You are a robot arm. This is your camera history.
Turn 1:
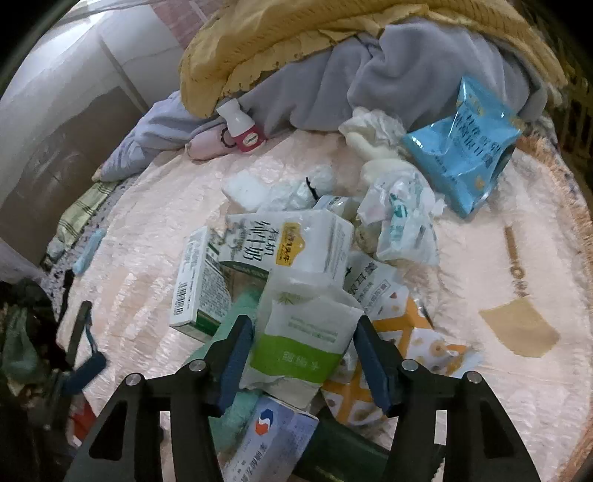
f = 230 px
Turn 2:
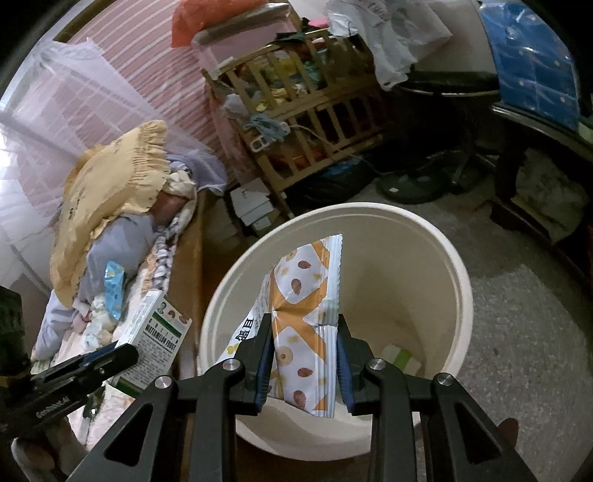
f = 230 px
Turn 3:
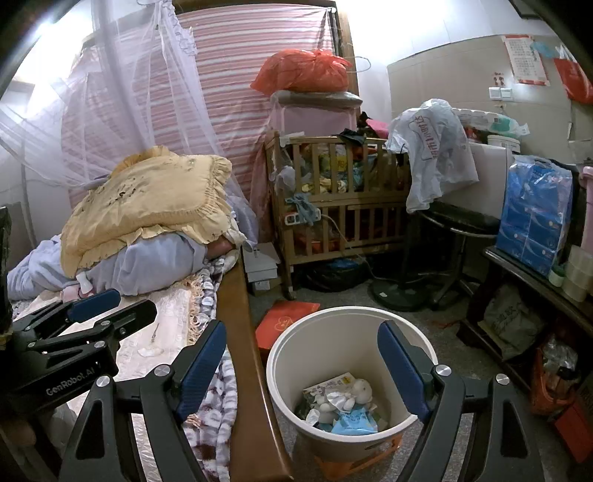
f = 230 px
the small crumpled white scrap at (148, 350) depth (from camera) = 33.9 cm
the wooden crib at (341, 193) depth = 108.1 cm
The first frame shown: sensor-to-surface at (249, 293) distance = 18.4 cm
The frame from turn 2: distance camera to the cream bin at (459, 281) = 14.4 cm
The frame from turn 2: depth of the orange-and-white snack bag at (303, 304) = 10.3 cm
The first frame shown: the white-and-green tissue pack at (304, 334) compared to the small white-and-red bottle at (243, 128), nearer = the white-and-green tissue pack
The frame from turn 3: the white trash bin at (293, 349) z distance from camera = 39.1 cm
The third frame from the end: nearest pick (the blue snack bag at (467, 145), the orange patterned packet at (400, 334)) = the orange patterned packet
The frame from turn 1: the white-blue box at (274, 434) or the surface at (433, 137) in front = the white-blue box at (274, 434)
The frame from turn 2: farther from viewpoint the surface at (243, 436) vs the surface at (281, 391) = the surface at (243, 436)
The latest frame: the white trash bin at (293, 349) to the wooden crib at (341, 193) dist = 88.0 cm
